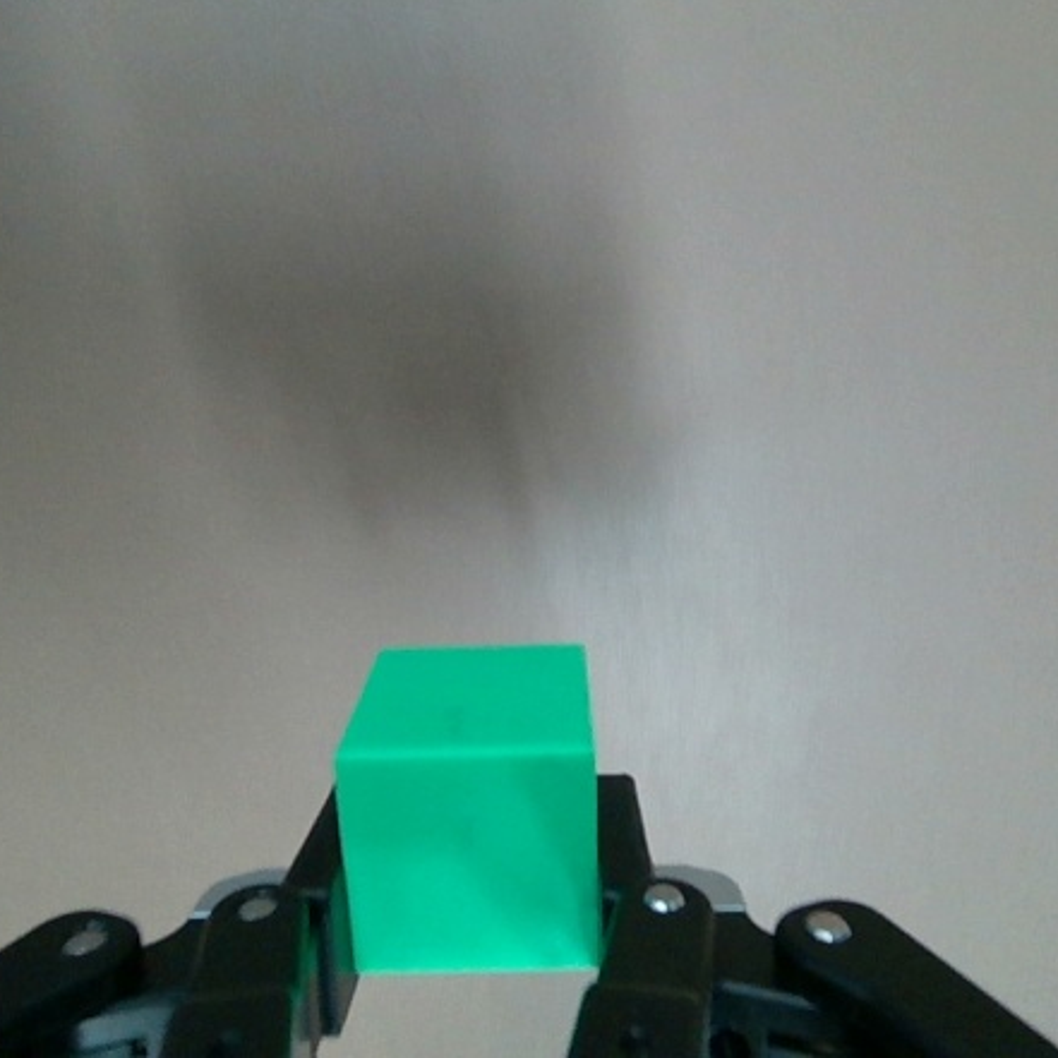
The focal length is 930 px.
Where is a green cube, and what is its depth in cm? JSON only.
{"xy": [469, 788], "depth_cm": 12.3}
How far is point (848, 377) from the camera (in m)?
0.270
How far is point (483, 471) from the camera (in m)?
0.275
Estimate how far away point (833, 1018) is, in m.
0.099
